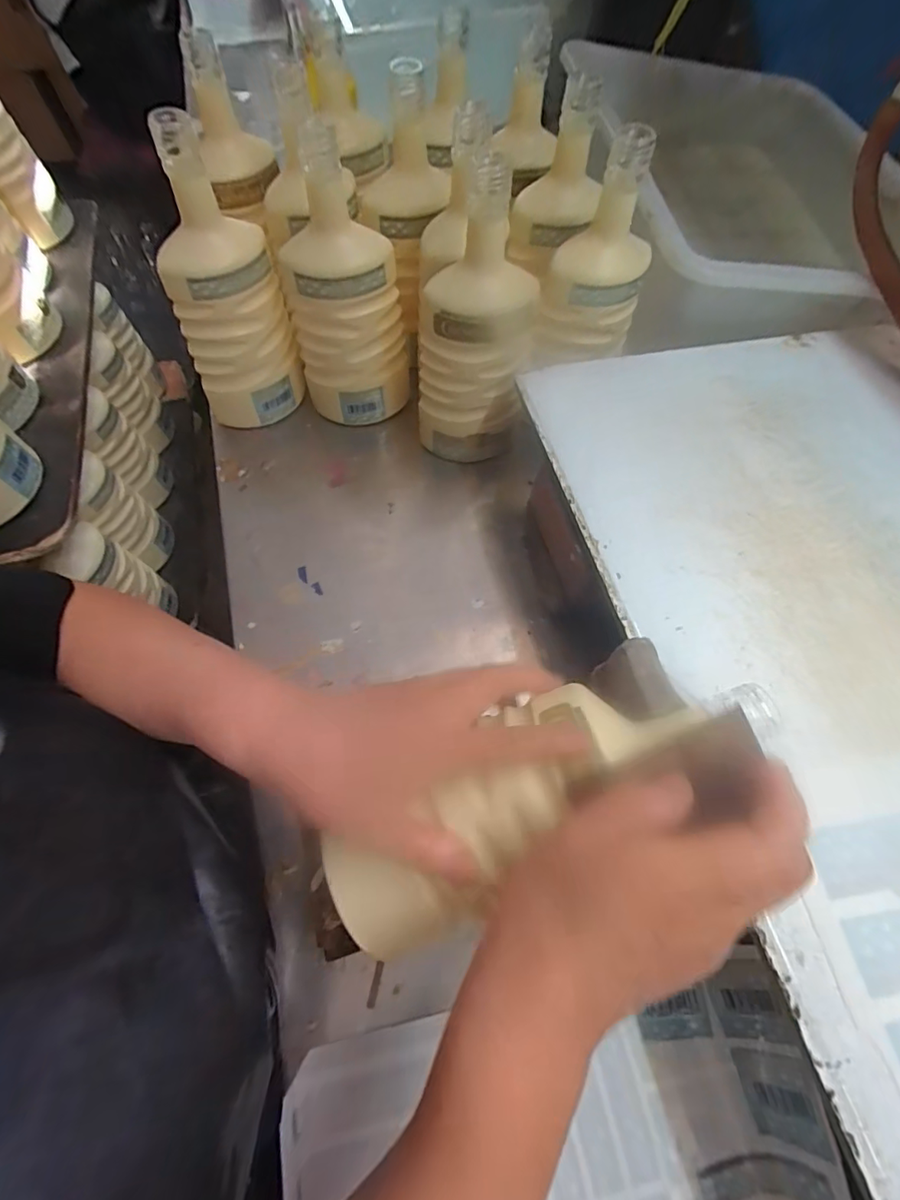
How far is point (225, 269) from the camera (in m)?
0.440
